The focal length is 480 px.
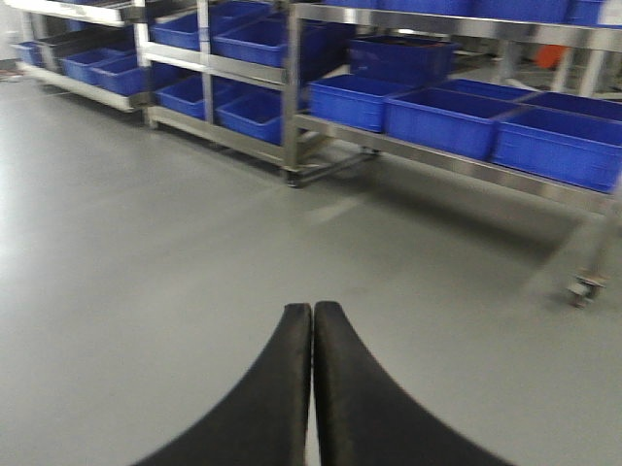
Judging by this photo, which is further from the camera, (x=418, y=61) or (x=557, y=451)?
(x=418, y=61)

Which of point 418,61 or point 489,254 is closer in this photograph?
point 489,254

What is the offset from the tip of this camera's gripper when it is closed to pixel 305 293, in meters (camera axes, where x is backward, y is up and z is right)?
(-1.577, -0.239, -0.021)

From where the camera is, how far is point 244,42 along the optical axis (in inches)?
98.08

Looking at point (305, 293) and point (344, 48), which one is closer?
point (305, 293)

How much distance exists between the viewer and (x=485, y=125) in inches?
71.45

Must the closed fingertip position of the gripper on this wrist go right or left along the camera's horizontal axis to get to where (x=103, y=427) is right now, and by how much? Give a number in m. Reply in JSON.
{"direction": "left", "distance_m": 0.503}

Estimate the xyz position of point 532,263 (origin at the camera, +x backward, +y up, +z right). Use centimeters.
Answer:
(-194.7, -18.4, 88.4)

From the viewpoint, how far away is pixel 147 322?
152.6cm

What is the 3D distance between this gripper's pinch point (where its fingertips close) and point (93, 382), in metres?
1.38

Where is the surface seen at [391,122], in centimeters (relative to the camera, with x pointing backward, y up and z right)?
(-209.5, 41.4, 34.6)

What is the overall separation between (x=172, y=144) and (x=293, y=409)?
314.7 cm

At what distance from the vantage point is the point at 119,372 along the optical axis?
1.34 metres

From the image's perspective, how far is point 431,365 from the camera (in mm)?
1411

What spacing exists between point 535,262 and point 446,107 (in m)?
0.81

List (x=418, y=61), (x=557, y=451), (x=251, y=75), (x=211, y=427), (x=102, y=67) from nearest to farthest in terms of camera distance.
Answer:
(x=211, y=427) → (x=557, y=451) → (x=418, y=61) → (x=251, y=75) → (x=102, y=67)

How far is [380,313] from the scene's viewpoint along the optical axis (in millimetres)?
1621

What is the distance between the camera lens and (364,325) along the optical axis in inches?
61.26

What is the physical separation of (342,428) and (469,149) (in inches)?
76.69

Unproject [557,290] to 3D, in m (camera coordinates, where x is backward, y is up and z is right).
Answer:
(-1.785, -0.269, 0.902)

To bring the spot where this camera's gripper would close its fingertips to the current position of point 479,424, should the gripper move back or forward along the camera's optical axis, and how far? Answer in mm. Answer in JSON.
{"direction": "forward", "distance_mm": 1111}

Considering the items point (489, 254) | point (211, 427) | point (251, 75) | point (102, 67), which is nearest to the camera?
point (211, 427)

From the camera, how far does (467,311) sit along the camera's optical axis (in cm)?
165.1

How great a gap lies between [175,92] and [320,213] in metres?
1.52

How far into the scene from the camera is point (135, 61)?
352.3cm

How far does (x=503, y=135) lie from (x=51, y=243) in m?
1.82

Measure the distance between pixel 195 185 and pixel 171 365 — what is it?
1.29 m
